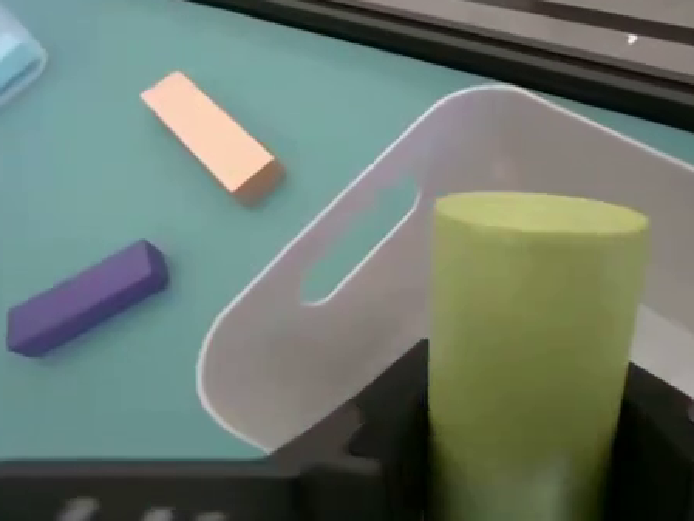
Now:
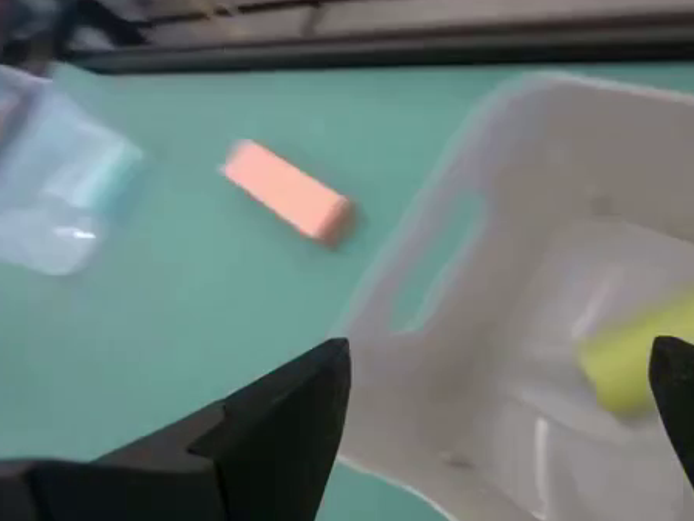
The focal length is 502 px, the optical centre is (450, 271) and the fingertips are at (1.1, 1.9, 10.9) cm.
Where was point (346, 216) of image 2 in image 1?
[272, 178]
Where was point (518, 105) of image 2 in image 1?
[475, 107]
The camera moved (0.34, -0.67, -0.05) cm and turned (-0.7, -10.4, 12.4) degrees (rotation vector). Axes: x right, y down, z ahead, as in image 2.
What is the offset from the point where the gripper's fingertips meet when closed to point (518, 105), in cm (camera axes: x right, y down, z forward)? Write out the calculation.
In image 1: (475, 107)
Lens distortion: small
With the camera's turn undone = (475, 107) rotated by (0.7, 10.4, -12.4) degrees = (530, 85)
Shift in y = 85 - 105 = -20 px
Pixels from centre = 85 - 271 = -186 px
Depth = (focal length * move down - pixels from centre * move ahead) / shift = (502 * (-0.67) - (-186) * (-0.05)) / (-20) = (-336.34 - 9.3) / (-20) = -345.64 / (-20) = 17.3 cm
Right of the camera = (x - centre x) * depth / focal length = (518 - 450) * 17.3 / 502 = 2.3 cm
Down from the camera = (y - centre y) * depth / focal length = (105 - 271) * 17.3 / 502 = -5.7 cm
Offset = (right, down, depth) - fingertips = (2.3, -5.7, 17.3) - (1.1, 1.9, 10.9) = (1.2, -7.6, 6.4) cm
Between the fingers? no
